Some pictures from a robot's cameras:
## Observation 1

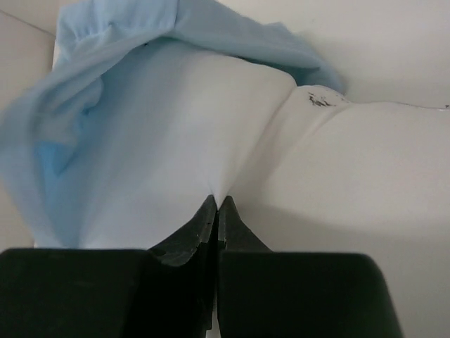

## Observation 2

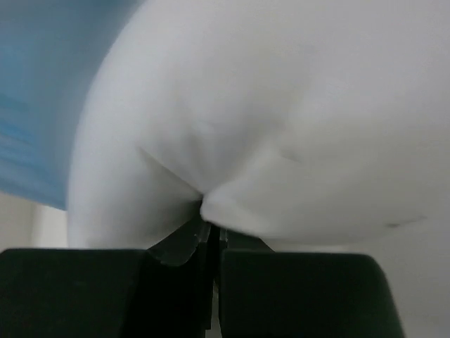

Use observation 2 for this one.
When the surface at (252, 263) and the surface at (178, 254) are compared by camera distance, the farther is the surface at (178, 254).
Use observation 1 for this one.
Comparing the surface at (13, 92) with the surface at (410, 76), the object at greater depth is the surface at (13, 92).
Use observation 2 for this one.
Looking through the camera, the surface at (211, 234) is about 9 cm away.
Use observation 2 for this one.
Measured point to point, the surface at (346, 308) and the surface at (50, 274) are 3 cm apart.
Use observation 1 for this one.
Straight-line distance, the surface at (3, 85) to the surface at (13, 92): 2 cm.
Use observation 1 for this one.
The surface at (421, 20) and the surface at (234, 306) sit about 34 cm from each other.
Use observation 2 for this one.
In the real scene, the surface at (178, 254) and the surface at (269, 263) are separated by 5 cm, point to point.
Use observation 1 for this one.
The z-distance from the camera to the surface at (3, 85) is 63 cm.
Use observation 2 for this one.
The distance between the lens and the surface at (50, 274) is 3 cm.
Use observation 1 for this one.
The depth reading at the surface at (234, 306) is 3 cm.
